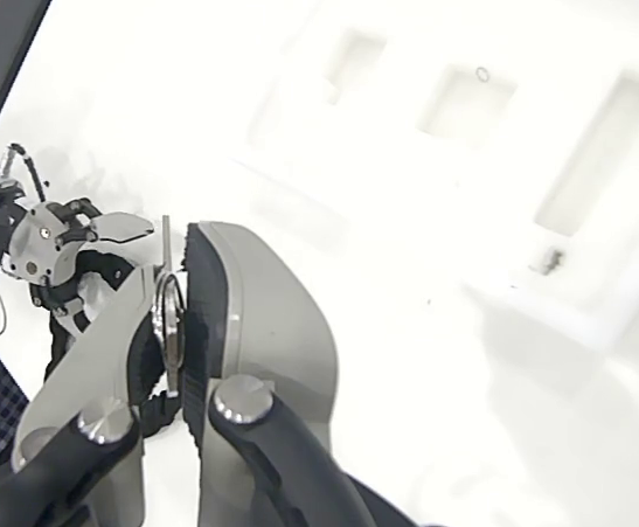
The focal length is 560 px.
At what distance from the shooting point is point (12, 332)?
605 mm

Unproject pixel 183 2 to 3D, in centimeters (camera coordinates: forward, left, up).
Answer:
(54.8, 13.6, 26.6)

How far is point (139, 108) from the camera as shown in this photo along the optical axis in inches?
22.06

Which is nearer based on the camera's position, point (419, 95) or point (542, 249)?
point (542, 249)

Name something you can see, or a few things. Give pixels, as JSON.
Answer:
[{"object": "key", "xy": [165, 307]}]

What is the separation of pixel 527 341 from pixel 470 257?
6.7 cm

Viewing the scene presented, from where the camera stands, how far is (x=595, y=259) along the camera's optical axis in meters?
0.347

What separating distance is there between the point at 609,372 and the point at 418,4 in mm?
275

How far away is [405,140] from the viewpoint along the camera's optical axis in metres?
0.408

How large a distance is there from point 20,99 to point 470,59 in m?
0.549

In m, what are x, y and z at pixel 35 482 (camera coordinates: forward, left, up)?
(0.068, 0.037, -0.029)

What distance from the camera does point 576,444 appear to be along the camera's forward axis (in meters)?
0.368

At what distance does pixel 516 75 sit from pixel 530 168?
6.3 cm

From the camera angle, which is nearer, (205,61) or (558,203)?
(558,203)

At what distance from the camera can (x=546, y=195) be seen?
367 mm

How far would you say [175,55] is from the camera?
546 mm

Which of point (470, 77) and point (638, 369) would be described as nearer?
point (638, 369)

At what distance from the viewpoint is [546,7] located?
38.2cm
